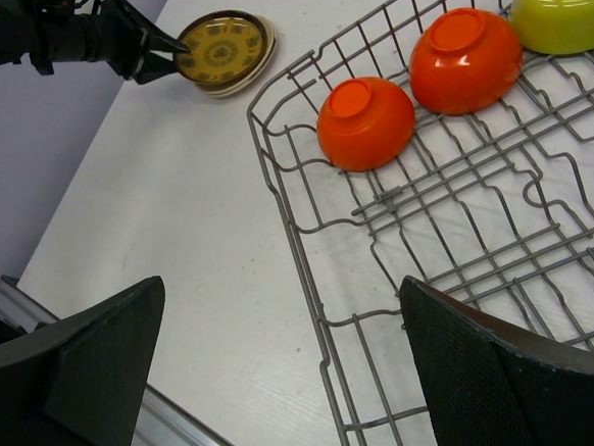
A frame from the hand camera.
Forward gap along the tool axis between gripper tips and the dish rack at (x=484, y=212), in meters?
0.163

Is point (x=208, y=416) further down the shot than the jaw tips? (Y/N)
Y

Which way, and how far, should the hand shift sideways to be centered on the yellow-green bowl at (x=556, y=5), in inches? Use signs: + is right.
9.7

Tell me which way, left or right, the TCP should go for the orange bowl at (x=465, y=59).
right

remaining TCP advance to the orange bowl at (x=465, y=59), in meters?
0.276

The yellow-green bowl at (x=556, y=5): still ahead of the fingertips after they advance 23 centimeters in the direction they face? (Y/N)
Y

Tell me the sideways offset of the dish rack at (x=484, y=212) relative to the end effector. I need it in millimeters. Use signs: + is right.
188

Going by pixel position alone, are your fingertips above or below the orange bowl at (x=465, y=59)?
below

